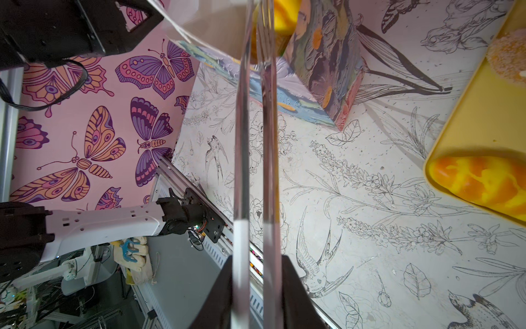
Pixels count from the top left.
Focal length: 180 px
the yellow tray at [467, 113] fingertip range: 14 inches
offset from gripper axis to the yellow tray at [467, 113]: 12 inches right / 1 inch up
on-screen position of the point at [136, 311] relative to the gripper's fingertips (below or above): below
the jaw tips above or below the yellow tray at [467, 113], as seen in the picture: below
